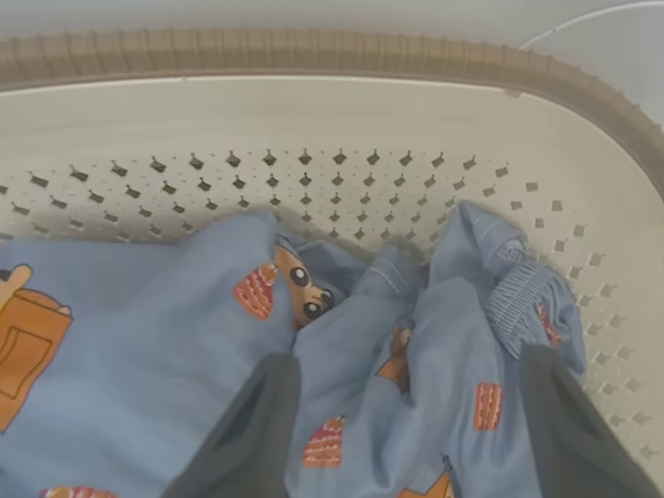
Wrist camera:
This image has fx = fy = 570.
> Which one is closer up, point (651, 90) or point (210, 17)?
point (210, 17)
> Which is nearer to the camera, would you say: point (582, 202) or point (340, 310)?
point (582, 202)
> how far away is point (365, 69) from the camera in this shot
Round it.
around 18 centimetres
